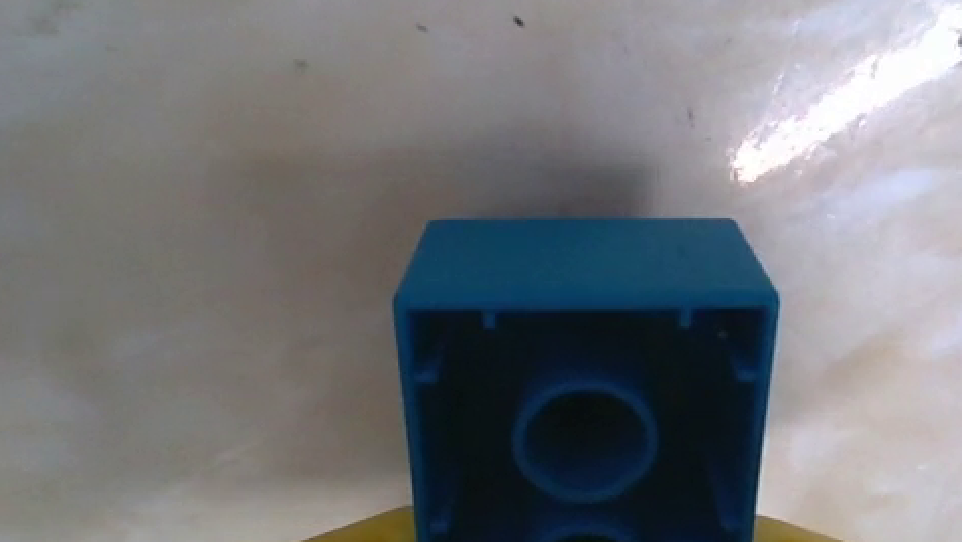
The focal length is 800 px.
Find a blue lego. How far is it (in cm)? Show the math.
Pixel: (585, 358)
Edges: (413, 479), (756, 479)
Apparent span = 756 - 413 = 343 px
True span ≈ 3.2 cm
Distance = focal length × true span / apparent span = 800 × 3.2 / 343 = 7.5 cm
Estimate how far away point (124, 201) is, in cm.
8.4
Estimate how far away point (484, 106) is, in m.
0.084
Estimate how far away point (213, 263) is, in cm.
8.8
